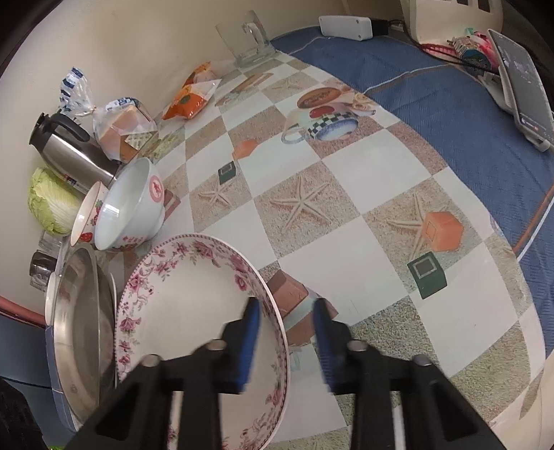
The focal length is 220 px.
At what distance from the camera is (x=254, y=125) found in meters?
0.24

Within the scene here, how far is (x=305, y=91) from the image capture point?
0.24 meters

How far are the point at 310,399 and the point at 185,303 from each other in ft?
0.40

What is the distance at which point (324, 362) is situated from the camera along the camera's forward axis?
72mm

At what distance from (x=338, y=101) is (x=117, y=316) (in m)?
0.32

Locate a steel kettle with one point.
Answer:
(67, 154)

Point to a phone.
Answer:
[527,86]

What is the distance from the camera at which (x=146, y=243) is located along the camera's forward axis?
23.3cm

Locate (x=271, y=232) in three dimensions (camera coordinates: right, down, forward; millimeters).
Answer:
(-4, 6, 167)

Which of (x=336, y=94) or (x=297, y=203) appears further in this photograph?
(x=336, y=94)

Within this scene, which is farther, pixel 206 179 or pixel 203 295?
pixel 206 179

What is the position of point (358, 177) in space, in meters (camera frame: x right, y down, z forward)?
(0.061, -0.037, 0.158)

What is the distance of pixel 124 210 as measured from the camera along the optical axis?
234 mm

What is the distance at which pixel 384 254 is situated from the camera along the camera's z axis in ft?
0.42

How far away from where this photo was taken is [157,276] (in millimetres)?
180

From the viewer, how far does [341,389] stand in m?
0.06

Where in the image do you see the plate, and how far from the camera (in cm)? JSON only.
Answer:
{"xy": [194, 298], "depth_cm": 16.3}

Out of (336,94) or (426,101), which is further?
(336,94)

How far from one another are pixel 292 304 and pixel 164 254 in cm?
11.7

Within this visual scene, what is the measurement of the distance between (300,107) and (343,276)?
0.627ft
